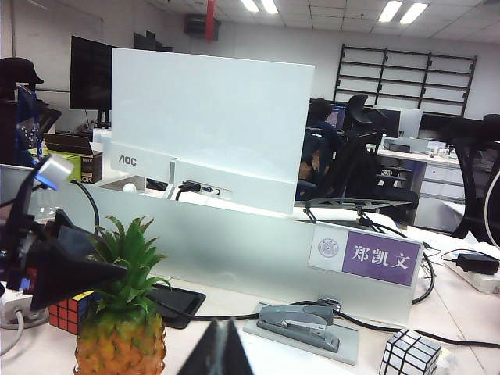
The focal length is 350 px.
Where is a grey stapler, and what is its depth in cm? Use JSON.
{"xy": [302, 323], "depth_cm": 56.8}
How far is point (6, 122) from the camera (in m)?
2.209
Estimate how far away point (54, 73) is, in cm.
459.8
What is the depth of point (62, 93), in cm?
470.2
